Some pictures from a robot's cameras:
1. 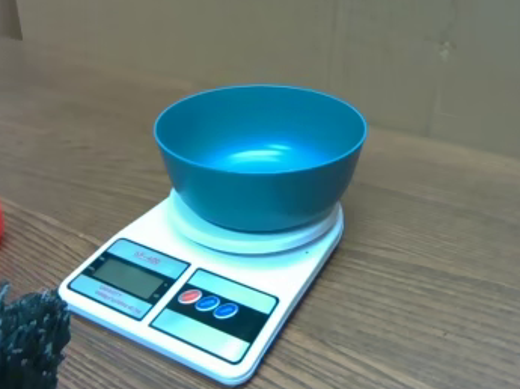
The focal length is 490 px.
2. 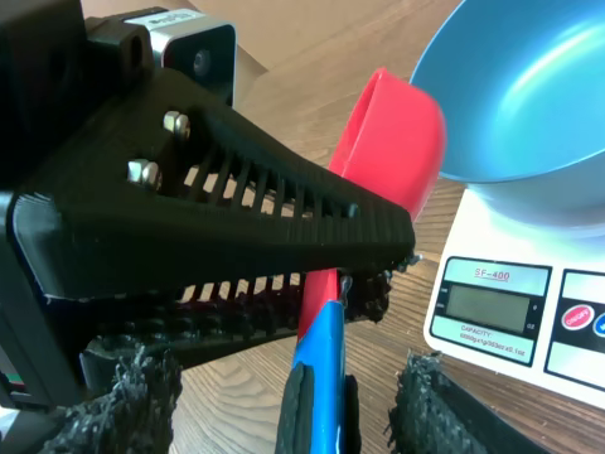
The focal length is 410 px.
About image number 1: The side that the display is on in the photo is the left.
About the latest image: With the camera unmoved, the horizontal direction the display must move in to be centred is left.
